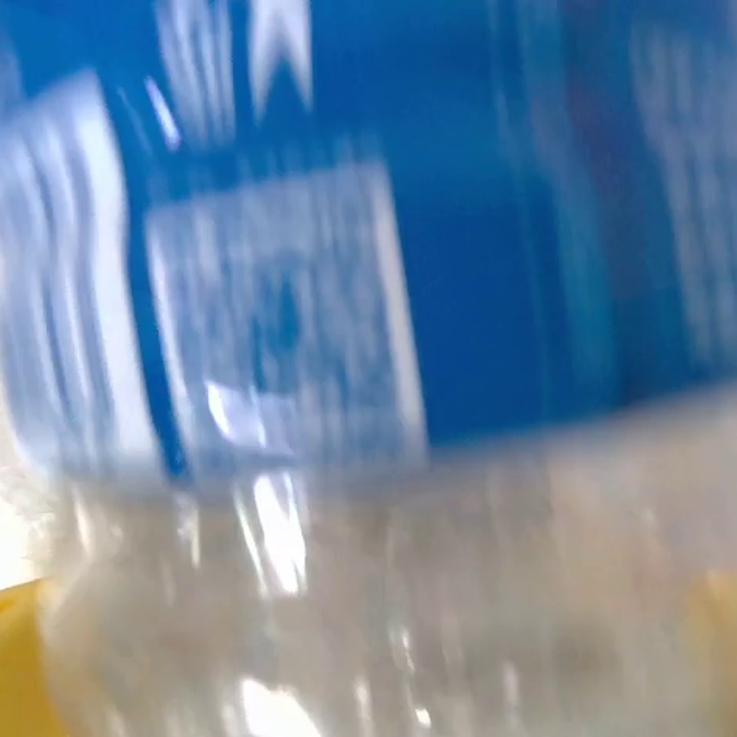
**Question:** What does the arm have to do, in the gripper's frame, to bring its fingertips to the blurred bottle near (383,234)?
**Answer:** 0.0 inches left / 2.0 inches up / 0.9 inches forward

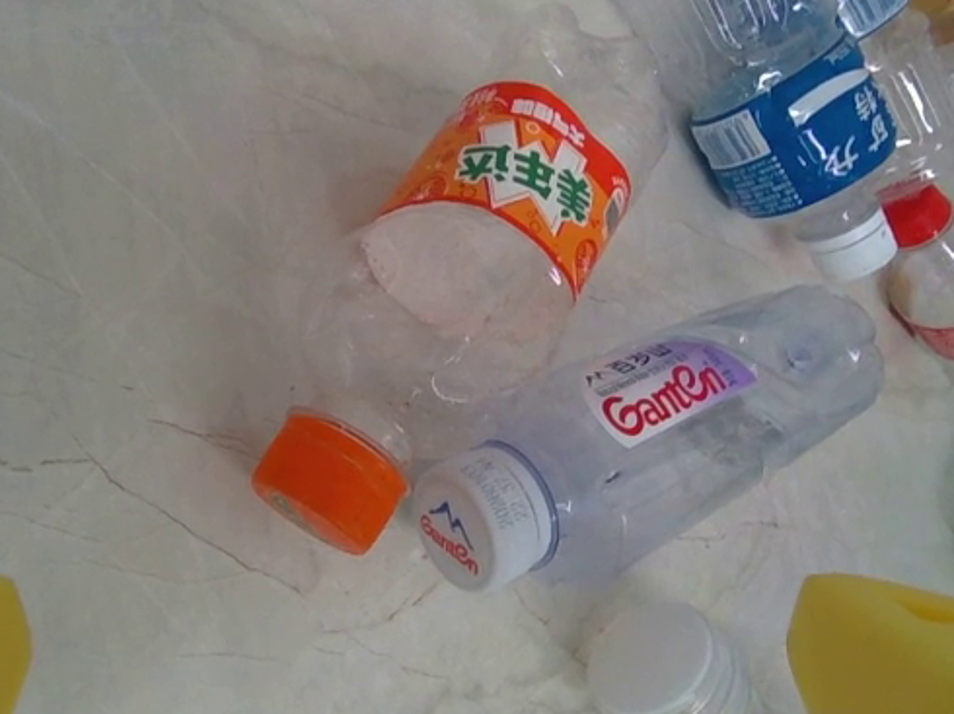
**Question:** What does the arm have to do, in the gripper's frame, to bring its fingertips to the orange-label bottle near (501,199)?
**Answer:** 0.8 inches right / 1.0 inches up / 3.7 inches forward

